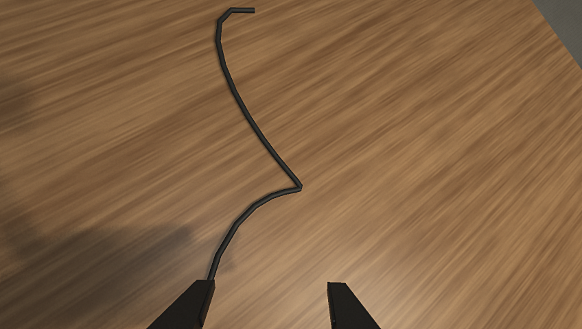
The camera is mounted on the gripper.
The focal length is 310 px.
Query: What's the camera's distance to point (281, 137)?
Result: 26.3 centimetres.
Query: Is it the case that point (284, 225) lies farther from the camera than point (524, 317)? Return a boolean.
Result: False
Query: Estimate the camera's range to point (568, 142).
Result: 36.4 centimetres.
